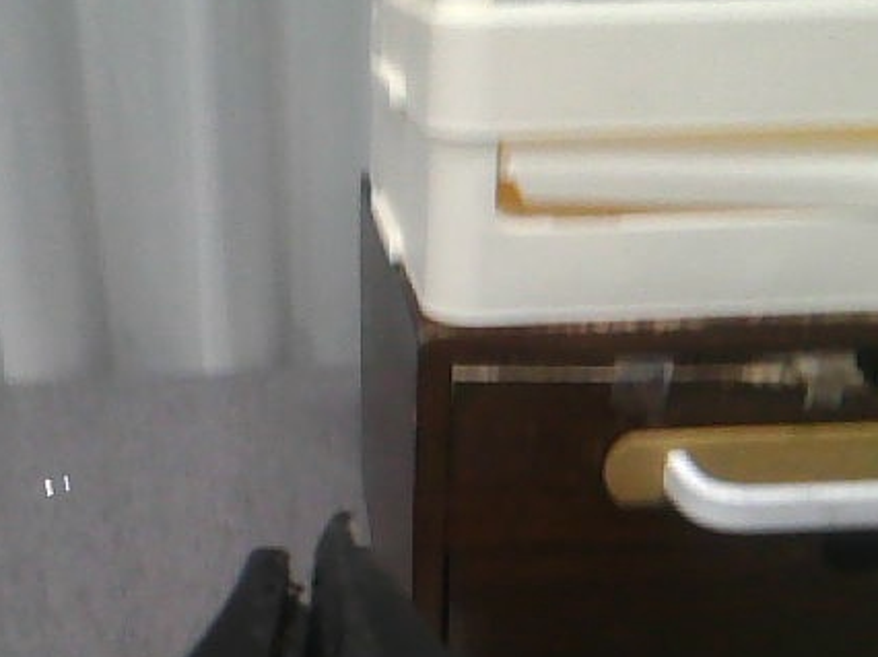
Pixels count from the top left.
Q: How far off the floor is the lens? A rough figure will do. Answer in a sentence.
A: It's 33cm up.
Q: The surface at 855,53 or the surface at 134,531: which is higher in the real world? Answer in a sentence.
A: It's the surface at 855,53.
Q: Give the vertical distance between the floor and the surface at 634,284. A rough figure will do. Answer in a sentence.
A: Its height is 22cm.
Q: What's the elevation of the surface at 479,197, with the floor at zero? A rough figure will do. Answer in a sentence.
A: Its height is 25cm.
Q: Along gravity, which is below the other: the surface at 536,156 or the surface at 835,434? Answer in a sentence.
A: The surface at 835,434 is lower.
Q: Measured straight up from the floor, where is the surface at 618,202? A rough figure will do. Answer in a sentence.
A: It's 25cm up.
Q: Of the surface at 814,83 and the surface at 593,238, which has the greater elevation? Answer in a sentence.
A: It's the surface at 814,83.
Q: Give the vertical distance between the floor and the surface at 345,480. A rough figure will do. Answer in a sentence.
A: It's 0cm up.
